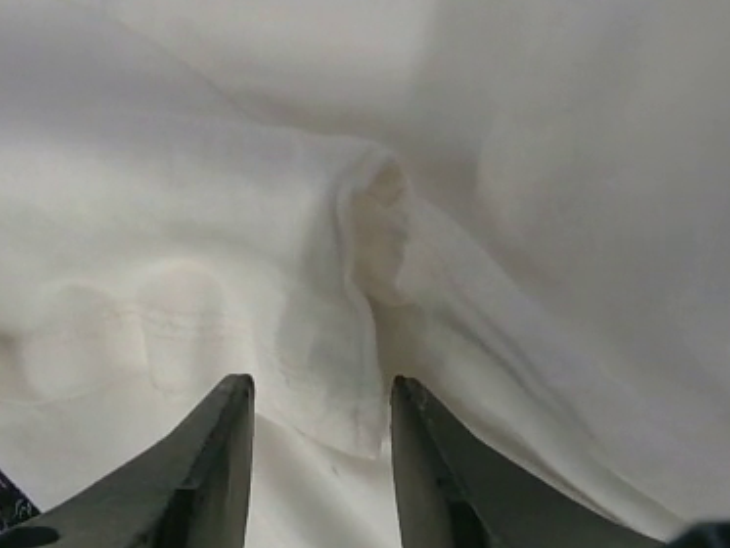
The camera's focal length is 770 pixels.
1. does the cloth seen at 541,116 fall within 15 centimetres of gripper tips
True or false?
true
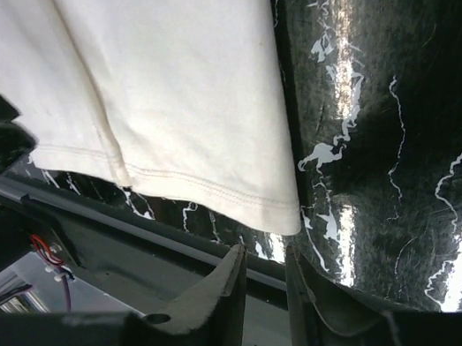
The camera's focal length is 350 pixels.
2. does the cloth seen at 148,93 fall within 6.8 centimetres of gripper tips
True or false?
false
